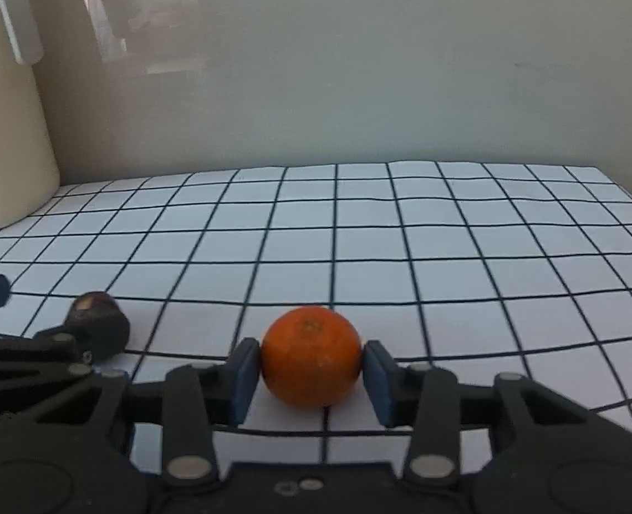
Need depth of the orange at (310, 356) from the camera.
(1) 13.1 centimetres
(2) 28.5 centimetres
1
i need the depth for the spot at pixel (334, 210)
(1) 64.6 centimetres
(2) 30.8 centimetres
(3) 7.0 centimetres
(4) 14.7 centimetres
2
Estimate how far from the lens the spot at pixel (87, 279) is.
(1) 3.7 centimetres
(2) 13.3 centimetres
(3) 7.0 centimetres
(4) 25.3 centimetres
4
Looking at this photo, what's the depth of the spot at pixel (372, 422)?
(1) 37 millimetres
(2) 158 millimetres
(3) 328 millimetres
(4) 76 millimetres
2
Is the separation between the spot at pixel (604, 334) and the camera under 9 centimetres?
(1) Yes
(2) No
2
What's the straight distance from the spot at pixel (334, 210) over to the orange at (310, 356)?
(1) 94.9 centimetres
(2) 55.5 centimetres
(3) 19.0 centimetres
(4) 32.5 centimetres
3
